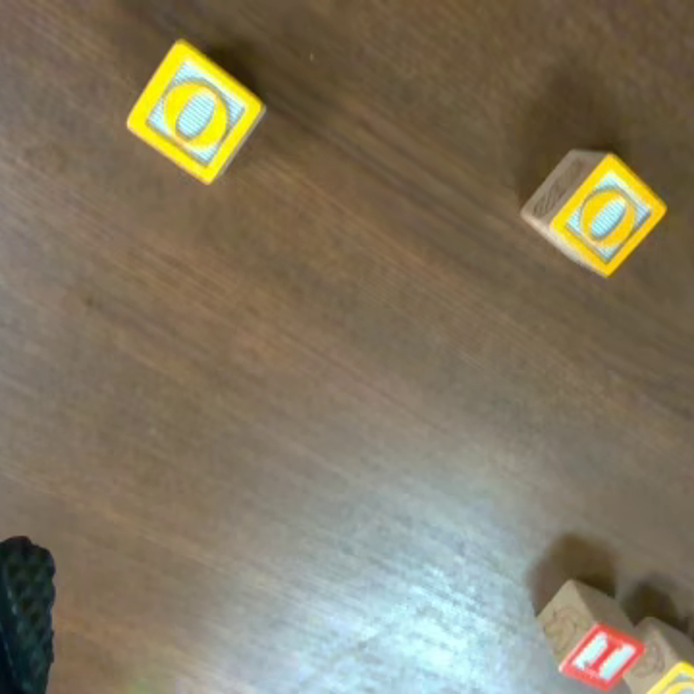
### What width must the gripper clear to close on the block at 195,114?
1.3 inches.

